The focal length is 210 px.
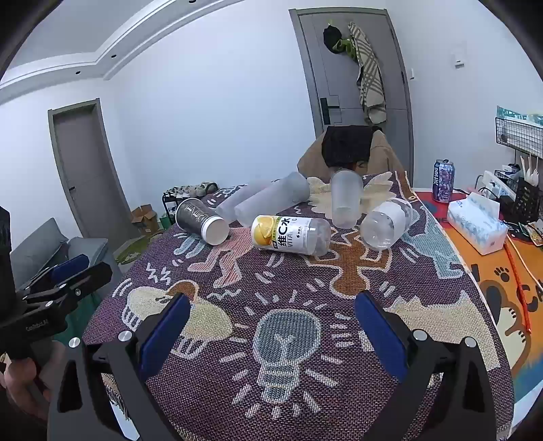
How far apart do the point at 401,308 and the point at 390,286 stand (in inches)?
1.68

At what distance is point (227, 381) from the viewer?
0.593 feet

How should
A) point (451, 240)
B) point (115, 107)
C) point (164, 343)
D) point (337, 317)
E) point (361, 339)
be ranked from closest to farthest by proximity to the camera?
point (164, 343)
point (361, 339)
point (337, 317)
point (451, 240)
point (115, 107)

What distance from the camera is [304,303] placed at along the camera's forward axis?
0.265 meters

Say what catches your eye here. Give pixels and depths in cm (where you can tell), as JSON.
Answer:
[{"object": "clear cup", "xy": [387, 221]}, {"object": "lemon-label cup", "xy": [288, 233], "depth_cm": 33.1}, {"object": "dark cup", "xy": [200, 218], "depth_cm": 42.1}]

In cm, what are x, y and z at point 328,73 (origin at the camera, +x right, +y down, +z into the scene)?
(46.7, -130.5, 129.2)

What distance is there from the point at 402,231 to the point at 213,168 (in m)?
1.954

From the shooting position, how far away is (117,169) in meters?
2.158

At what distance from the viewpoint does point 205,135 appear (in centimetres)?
180.1

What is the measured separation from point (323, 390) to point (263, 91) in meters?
1.923

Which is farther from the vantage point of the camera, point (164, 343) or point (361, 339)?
point (361, 339)

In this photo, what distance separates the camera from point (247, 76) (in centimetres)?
144.1

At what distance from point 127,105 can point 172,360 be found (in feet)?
8.958

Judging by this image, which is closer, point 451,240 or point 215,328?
point 215,328

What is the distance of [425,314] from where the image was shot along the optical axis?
19.2cm

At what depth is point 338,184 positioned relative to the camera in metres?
0.462

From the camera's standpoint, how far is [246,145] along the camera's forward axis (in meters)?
1.794

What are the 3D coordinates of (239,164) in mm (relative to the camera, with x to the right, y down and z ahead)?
(-302, -650, 1901)
